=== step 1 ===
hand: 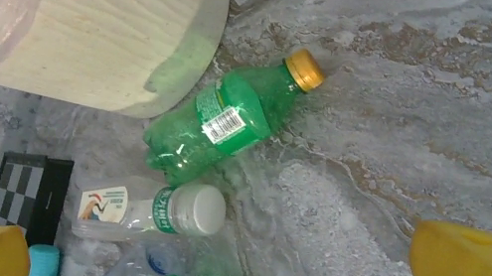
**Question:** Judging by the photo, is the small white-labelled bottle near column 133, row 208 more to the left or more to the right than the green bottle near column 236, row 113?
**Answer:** left

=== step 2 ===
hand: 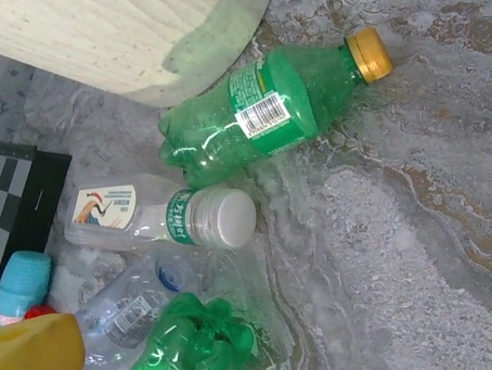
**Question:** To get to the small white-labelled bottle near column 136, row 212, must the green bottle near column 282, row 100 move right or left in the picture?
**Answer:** left

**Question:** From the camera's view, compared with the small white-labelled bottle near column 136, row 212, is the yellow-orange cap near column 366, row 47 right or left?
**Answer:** right

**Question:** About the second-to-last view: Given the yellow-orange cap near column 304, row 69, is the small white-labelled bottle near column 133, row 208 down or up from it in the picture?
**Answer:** down

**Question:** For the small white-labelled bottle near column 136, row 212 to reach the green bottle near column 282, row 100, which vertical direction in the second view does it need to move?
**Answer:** up

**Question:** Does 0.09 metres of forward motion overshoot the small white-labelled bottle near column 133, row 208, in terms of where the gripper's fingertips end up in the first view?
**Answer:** no

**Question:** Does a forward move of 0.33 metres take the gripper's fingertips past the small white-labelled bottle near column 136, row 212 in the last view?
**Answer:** yes

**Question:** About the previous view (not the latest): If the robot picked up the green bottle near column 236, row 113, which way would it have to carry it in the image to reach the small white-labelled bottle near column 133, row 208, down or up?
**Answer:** down

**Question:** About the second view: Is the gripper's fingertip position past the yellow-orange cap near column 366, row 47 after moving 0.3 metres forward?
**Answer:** yes

